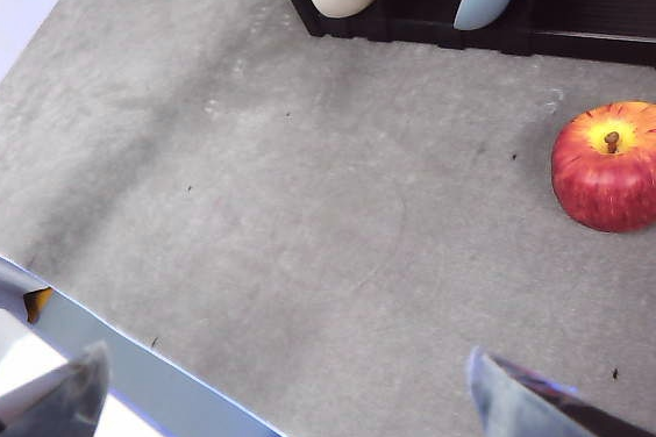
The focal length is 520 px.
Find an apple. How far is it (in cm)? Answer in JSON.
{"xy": [605, 149], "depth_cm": 29.8}
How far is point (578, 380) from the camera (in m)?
0.312
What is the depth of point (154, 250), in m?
0.516
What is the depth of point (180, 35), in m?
0.642
